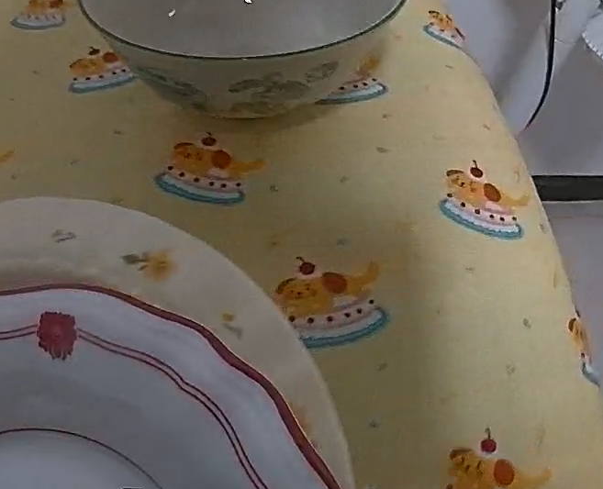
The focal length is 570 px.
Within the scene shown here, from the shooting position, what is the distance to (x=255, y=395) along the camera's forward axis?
0.111 m

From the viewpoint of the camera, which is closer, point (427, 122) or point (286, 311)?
point (286, 311)

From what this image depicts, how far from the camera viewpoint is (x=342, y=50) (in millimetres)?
179

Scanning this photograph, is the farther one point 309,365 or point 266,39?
point 266,39

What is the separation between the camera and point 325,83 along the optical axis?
20.0 cm

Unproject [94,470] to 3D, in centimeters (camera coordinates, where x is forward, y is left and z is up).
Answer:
(12.3, 5.0, -5.4)

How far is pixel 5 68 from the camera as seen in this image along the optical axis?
26.6cm

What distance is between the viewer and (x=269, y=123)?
0.805 ft

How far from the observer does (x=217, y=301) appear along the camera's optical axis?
15.6cm

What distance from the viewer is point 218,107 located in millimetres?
204

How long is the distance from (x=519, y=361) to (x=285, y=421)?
12.3cm

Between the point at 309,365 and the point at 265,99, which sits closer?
the point at 309,365

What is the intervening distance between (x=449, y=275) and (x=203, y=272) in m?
0.099

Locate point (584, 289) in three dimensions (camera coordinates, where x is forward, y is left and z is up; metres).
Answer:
(1.025, -0.562, -0.064)

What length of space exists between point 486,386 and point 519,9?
62.7 cm

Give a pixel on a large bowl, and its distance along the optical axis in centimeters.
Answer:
[239,2], 24.5 centimeters

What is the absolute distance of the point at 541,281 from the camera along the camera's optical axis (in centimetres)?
21.4

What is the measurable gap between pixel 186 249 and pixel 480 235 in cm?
12.1
